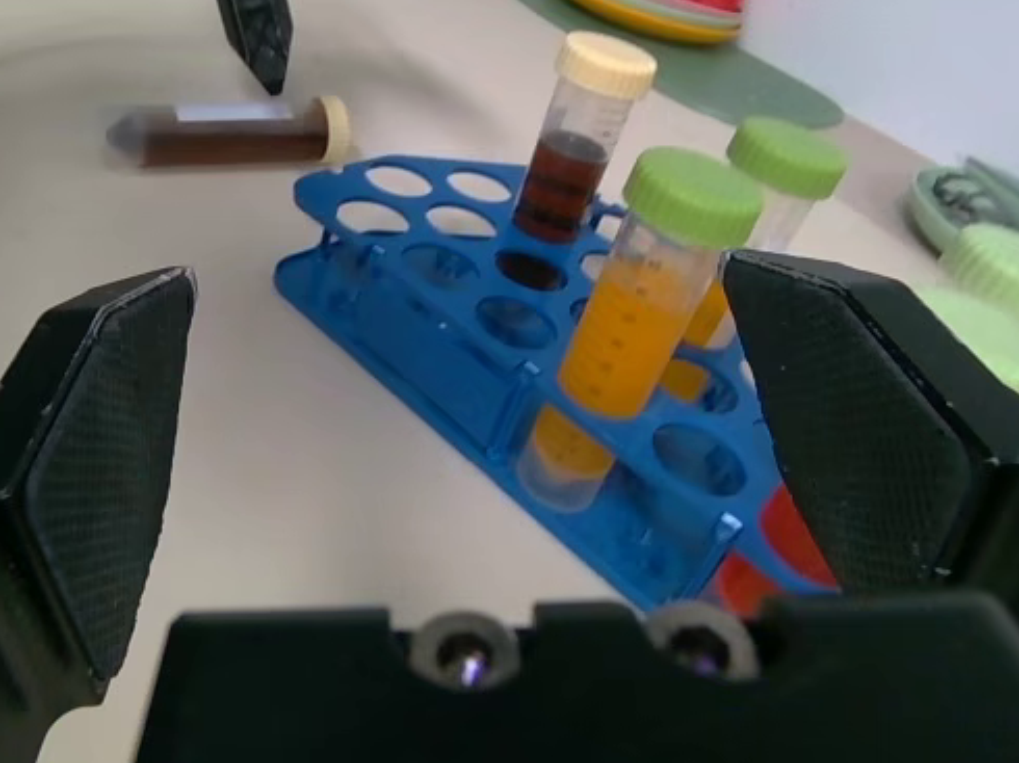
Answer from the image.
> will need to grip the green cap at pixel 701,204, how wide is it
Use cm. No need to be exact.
That'd be about 3 cm.
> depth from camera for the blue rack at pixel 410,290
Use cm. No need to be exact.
Somewhere near 28 cm.
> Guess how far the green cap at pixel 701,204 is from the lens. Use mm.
212 mm, roughly.
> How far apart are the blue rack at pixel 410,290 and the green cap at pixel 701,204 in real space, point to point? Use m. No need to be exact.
Approximately 0.10 m.
